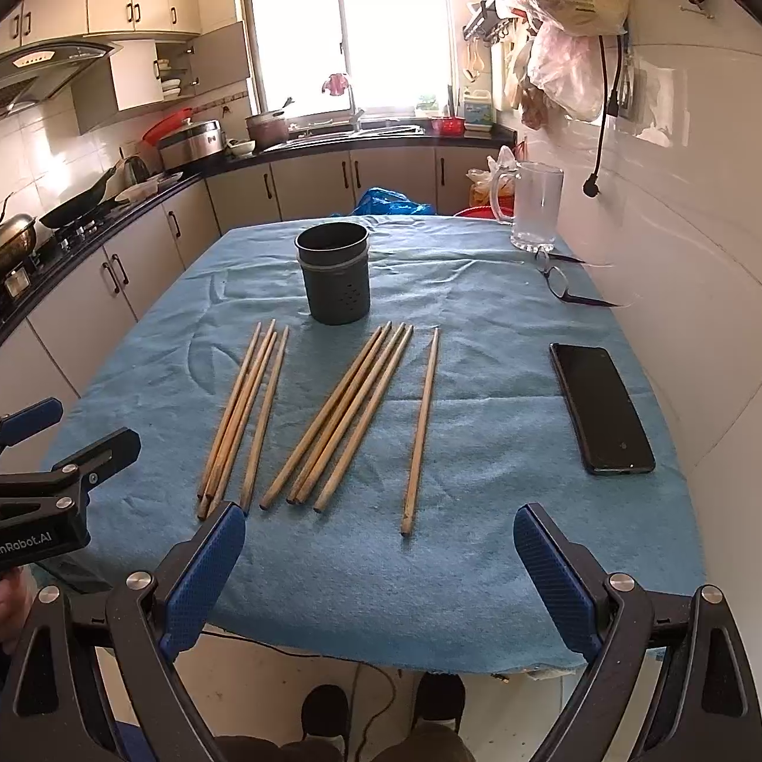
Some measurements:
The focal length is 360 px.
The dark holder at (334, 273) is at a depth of 14.0 inches.
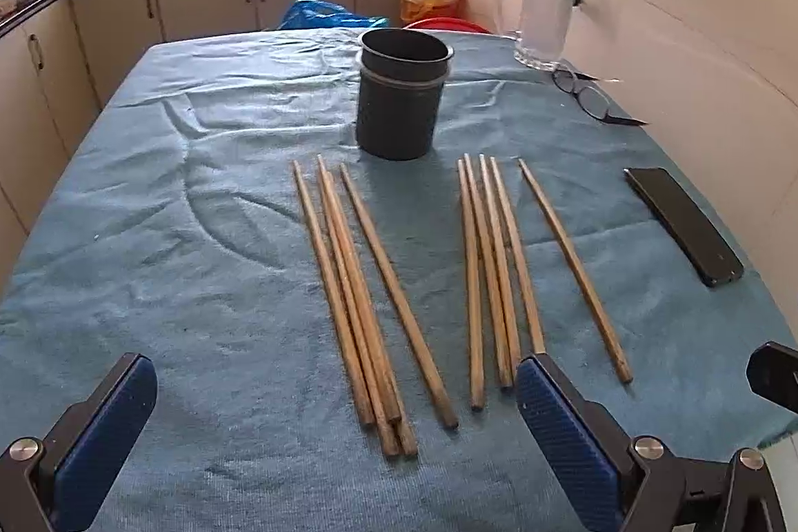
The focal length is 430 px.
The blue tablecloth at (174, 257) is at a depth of 11.5 inches.
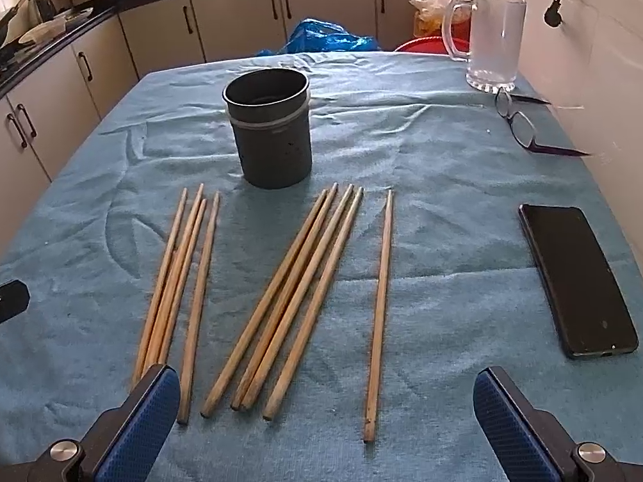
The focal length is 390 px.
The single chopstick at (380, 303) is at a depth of 11.4 inches.
